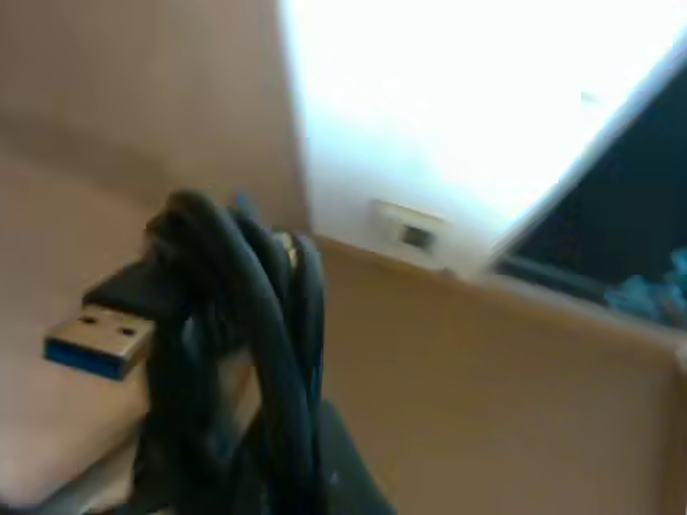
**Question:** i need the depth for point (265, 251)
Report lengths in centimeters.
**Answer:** 9.7 cm

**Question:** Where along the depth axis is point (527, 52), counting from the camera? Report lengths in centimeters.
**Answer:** 47.1 cm

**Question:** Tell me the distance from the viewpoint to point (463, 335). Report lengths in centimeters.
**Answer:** 98.1 cm

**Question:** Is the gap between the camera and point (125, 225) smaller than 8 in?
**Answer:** no

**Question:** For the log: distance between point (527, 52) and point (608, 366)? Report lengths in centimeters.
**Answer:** 72.8 cm

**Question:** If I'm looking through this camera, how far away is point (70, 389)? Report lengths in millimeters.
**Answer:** 354 mm

